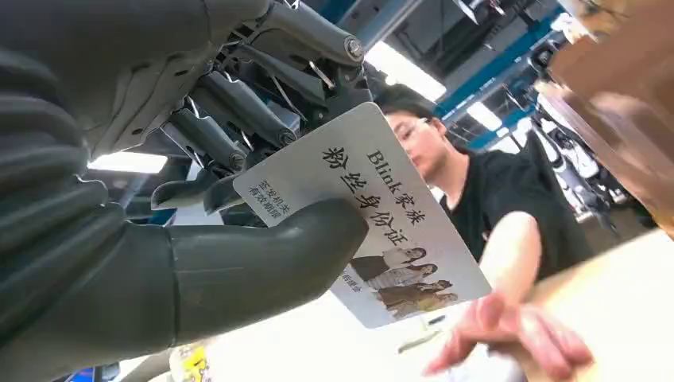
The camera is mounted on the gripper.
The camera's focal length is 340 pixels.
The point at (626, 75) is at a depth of 4.1 in.
